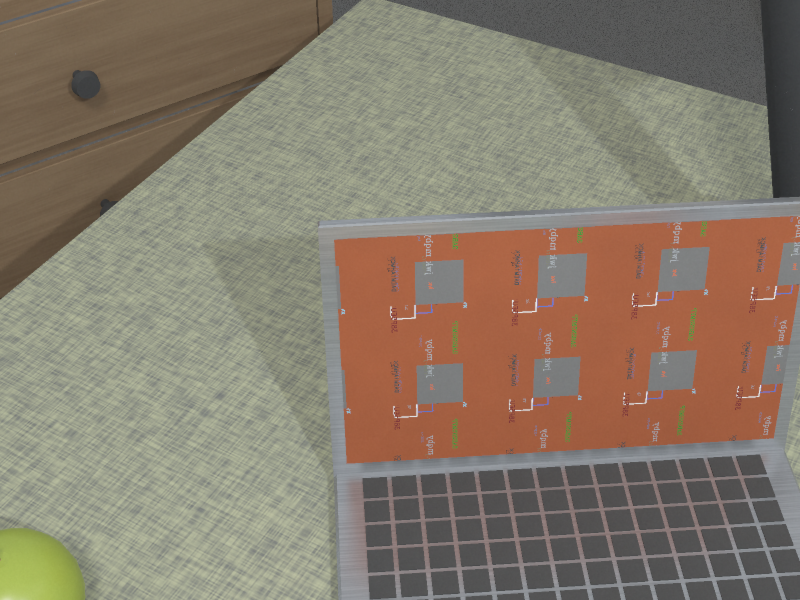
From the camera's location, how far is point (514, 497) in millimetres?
787

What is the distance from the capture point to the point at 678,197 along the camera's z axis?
1.038 m

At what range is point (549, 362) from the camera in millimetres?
768

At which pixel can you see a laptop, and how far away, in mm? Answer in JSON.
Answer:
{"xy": [565, 402], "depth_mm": 785}

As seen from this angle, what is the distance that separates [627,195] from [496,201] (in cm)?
11.2

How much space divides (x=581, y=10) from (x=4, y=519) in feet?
7.150

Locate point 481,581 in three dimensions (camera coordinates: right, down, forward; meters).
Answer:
(0.049, 0.170, 0.740)

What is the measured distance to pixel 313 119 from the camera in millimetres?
1129

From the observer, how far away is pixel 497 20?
105.87 inches

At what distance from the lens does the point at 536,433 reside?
2.612 ft

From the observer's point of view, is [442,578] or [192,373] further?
[192,373]

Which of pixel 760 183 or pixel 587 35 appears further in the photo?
pixel 587 35

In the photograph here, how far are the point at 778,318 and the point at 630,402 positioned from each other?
0.106 meters

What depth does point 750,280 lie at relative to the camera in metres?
0.747

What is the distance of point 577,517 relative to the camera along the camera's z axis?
77.4 cm

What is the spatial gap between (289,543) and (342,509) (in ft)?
0.130

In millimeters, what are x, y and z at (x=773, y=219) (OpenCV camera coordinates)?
(221, -48, 726)

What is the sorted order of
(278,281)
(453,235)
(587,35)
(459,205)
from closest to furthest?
(453,235) < (278,281) < (459,205) < (587,35)
